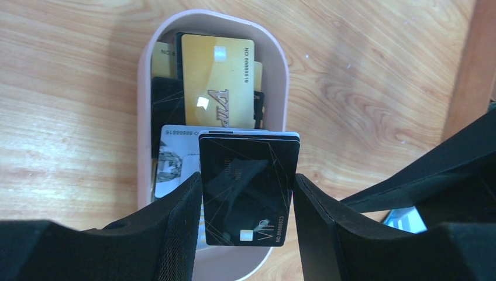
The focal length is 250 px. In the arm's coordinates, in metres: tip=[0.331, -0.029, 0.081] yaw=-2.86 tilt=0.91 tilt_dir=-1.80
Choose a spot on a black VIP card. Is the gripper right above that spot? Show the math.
Black VIP card: at (248, 163)
Spot straight below the gripper: (251, 174)
Offset right in the picture: about -0.006 m
Offset up in the picture: about 0.009 m
Picture right, in the arm's axes = (cos(yaw), sin(yaw)) = (cos(-2.86), sin(-2.86)) = (-0.961, -0.278)
Picture up, in the arm's axes = (-sin(yaw), cos(yaw)) = (0.278, -0.961)
Move = offset right * picture right + offset up * picture up = -0.006 * (-0.961, -0.278) + 0.009 * (0.278, -0.961) = (0.008, -0.007) m
New position = tip + move = (0.331, -0.029) + (0.008, -0.007) = (0.339, -0.036) m
Distance to move = sqrt(0.008^2 + (-0.007)^2) = 0.011 m
Lined up (within 0.02 m)? 0.011 < 0.02, so yes
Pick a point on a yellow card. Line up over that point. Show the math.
Yellow card: at (164, 50)
Spot straight below the gripper: (251, 174)
Offset right in the picture: about -0.037 m
Offset up in the picture: about 0.076 m
Picture right, in the arm's axes = (cos(yaw), sin(yaw)) = (cos(-2.86), sin(-2.86)) = (-0.961, -0.278)
Picture up, in the arm's axes = (-sin(yaw), cos(yaw)) = (0.278, -0.961)
Move = offset right * picture right + offset up * picture up = -0.037 * (-0.961, -0.278) + 0.076 * (0.278, -0.961) = (0.057, -0.063) m
New position = tip + move = (0.331, -0.029) + (0.057, -0.063) = (0.388, -0.092) m
Distance to move = sqrt(0.057^2 + (-0.063)^2) = 0.085 m
Lined up to begin with (within 0.02 m)? 0.085 >= 0.02, so no
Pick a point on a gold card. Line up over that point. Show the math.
Gold card: at (217, 57)
Spot straight below the gripper: (251, 174)
Offset right in the picture: about -0.003 m
Offset up in the picture: about 0.075 m
Picture right, in the arm's axes = (cos(yaw), sin(yaw)) = (cos(-2.86), sin(-2.86)) = (-0.961, -0.278)
Picture up, in the arm's axes = (-sin(yaw), cos(yaw)) = (0.278, -0.961)
Move = offset right * picture right + offset up * picture up = -0.003 * (-0.961, -0.278) + 0.075 * (0.278, -0.961) = (0.024, -0.071) m
New position = tip + move = (0.331, -0.029) + (0.024, -0.071) = (0.355, -0.100) m
Distance to move = sqrt(0.024^2 + (-0.071)^2) = 0.075 m
Lined up to begin with (within 0.02 m)? 0.075 >= 0.02, so no
